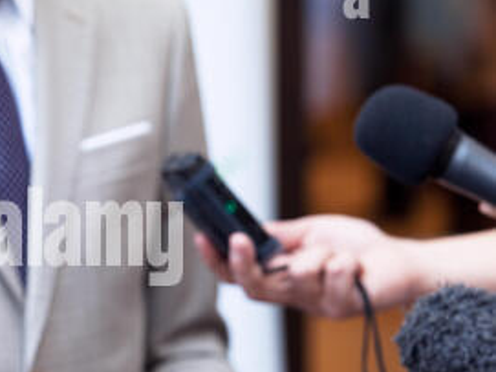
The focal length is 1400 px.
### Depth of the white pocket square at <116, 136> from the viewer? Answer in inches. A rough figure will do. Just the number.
62

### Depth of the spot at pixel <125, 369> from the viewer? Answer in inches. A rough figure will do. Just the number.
64

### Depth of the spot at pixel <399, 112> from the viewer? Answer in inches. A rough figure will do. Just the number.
56

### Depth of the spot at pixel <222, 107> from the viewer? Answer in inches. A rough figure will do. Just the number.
85

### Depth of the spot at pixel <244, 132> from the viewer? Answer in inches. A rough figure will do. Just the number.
86

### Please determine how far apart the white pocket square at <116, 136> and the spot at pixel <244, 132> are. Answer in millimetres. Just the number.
647

